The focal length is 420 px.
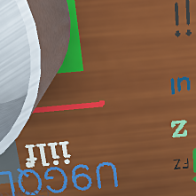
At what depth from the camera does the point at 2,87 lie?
217 millimetres

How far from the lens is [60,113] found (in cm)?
22.3

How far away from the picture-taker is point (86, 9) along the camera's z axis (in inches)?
8.18

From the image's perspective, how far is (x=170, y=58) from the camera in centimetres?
21.2
